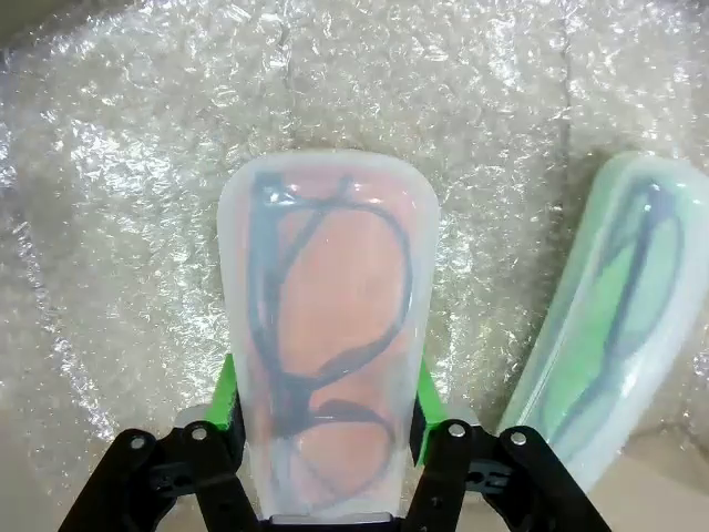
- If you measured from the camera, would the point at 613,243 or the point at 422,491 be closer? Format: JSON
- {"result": "point at 422,491"}
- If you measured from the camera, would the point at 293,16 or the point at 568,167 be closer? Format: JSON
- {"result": "point at 293,16"}
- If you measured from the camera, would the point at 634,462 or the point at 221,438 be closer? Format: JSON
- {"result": "point at 221,438"}
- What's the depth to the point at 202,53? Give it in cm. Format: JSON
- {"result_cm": 9.9}
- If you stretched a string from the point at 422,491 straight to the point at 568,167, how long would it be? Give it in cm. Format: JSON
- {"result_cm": 10.8}
